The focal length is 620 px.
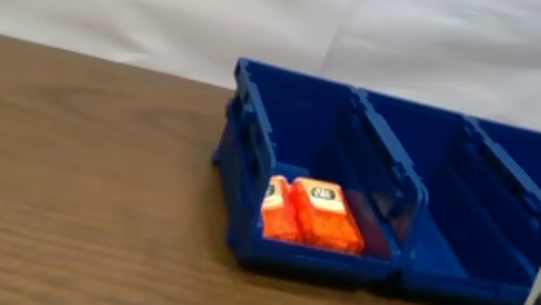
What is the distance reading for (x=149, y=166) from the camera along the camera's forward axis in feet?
1.512

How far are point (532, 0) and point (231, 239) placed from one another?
409 millimetres

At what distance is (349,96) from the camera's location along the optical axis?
19.54 inches

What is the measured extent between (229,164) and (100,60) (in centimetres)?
22.0

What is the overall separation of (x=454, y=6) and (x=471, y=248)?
25.5 cm

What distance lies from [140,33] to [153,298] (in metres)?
0.322

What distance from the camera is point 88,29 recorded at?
1.909ft

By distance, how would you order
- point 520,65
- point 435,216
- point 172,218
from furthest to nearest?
1. point 520,65
2. point 435,216
3. point 172,218

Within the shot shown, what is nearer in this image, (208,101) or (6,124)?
(6,124)

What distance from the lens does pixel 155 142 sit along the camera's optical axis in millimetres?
495

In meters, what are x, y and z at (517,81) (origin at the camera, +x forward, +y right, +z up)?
(0.682, 0.244, 0.071)

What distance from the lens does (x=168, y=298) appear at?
34.7 cm

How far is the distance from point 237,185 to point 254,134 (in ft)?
0.124

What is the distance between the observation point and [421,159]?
1.782 ft

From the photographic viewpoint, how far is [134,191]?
0.424 metres

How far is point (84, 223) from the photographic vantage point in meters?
0.376

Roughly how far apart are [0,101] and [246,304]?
25.6cm

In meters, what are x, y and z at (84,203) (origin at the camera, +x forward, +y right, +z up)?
(0.393, -0.123, -0.033)

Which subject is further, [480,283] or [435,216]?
[435,216]

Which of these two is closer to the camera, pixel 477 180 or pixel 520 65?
pixel 477 180

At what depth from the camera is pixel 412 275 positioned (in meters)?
0.399

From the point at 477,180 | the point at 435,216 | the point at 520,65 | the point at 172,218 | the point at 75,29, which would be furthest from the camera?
the point at 520,65

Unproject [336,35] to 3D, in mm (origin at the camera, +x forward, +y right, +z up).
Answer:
(620, 59, 112)
